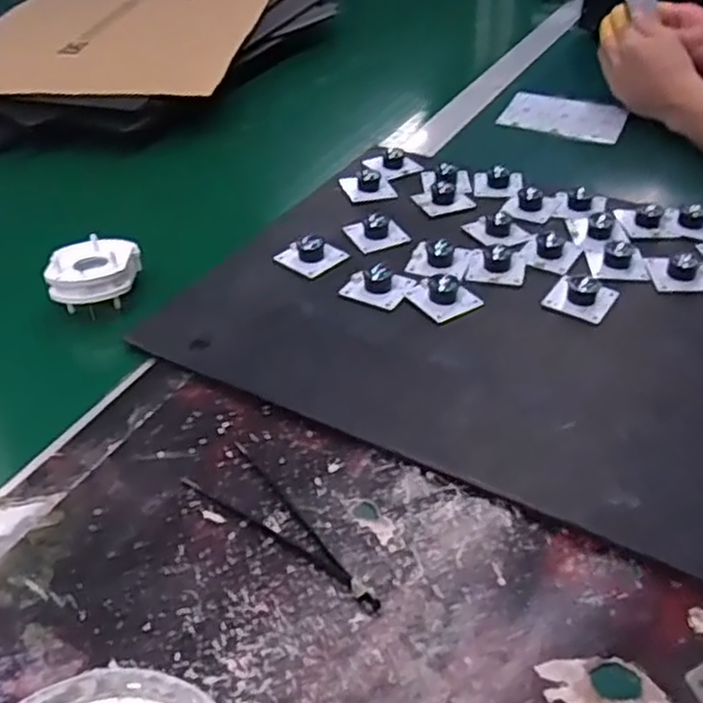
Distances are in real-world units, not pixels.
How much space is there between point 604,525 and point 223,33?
76.2cm

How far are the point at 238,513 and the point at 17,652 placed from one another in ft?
0.40

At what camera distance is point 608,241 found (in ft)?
1.88

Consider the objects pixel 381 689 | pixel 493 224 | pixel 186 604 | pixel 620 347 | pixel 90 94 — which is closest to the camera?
pixel 381 689

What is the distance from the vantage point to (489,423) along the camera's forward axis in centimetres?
43.3

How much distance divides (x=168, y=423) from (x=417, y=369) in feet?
0.52

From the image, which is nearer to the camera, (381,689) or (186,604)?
(381,689)

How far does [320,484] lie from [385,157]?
0.39 metres

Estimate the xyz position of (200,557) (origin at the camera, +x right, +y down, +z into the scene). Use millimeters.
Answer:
(-78, 106, 377)

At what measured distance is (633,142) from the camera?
79.7cm

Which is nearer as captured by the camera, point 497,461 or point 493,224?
point 497,461

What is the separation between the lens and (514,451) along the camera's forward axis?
41.6 cm

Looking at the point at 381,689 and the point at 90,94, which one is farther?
the point at 90,94

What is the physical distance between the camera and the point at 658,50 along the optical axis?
71.8cm

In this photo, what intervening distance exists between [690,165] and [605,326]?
13.91 inches

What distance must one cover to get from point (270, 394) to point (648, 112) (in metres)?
0.53

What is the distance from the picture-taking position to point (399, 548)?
0.38m

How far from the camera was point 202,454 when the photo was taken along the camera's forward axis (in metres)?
0.43

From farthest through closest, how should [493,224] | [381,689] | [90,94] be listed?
[90,94], [493,224], [381,689]

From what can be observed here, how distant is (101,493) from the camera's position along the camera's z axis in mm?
410

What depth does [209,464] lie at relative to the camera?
1.388ft

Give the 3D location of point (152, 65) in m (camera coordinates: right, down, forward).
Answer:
(-0.225, -0.323, 0.829)

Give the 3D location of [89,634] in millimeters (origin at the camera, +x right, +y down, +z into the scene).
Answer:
(-123, 133, 345)
